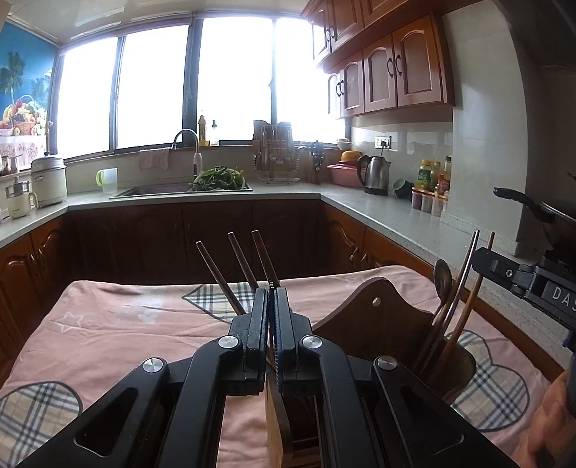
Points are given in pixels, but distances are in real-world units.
The straight-line distance between point (323,369) and point (451,314) is 15.4 cm.
The straight-line distance between point (449,207) and point (415,143) is 60.5 cm.
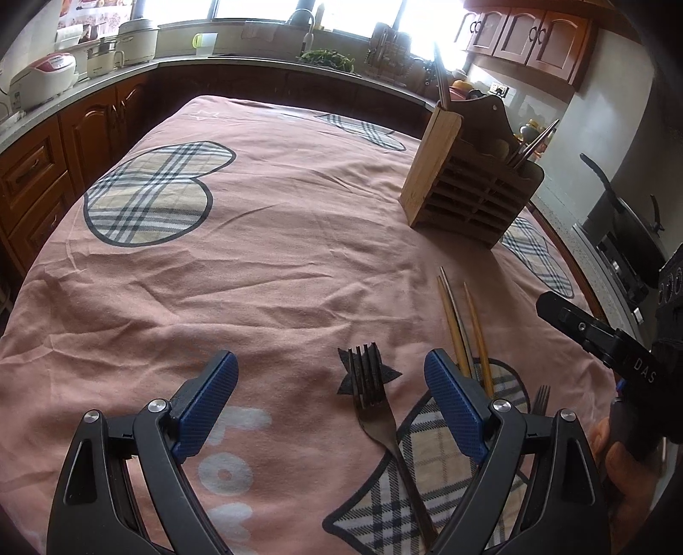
The straight-line distance between point (306,268) and point (133,221) is 16.1 cm.
The straight-line distance between point (512,93) and point (196,240) is 186.4 cm.
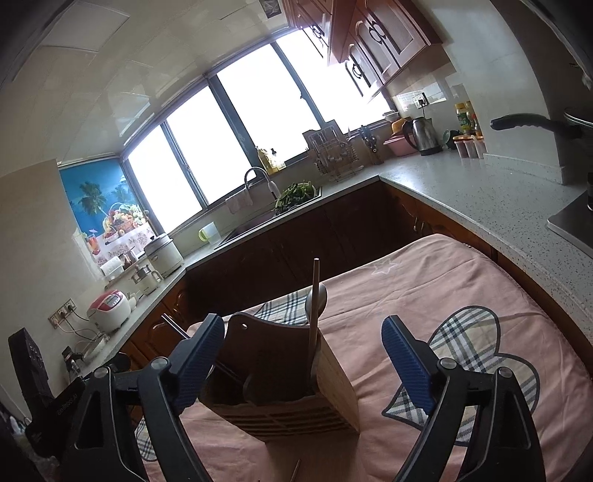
The straight-line distance between point (130,227) and point (239,106) is 158.2 cm.
The straight-line distance between point (408,201) and point (262,67) is 180.1 cm.
